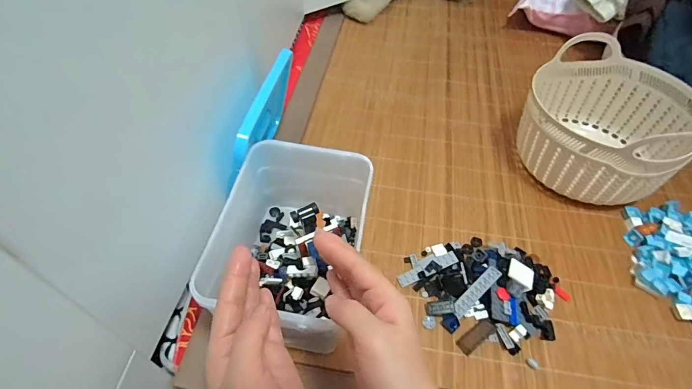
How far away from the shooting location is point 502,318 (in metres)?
0.448

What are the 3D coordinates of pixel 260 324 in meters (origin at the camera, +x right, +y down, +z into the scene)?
(-0.058, 0.088, 0.263)

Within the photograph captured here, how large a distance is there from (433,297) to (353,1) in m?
0.729

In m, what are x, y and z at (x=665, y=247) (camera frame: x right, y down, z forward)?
(0.419, 0.070, 0.510)

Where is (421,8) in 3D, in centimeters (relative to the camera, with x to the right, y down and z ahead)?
(18.4, -45.4, 94.9)

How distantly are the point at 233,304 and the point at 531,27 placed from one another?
0.898 m

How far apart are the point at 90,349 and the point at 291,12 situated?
0.703 metres

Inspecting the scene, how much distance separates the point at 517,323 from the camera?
0.444 meters

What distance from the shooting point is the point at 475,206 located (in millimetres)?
569

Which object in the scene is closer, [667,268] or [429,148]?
[667,268]

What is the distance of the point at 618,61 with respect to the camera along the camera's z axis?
605 millimetres

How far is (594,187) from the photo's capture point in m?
0.525

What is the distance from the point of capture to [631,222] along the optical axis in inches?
21.32

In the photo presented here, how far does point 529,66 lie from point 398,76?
27.7cm

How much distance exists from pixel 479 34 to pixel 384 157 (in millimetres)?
461

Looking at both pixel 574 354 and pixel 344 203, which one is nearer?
pixel 574 354

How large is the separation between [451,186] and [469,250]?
0.377 ft

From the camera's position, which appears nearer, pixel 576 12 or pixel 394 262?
pixel 394 262

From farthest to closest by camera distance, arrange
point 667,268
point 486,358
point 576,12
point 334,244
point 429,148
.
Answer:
point 576,12 > point 429,148 > point 667,268 > point 486,358 > point 334,244

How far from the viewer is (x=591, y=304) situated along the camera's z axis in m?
0.472

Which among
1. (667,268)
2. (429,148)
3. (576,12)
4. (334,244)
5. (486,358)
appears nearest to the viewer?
(334,244)

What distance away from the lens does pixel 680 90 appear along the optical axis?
0.557 metres

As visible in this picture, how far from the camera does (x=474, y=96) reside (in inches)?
28.77
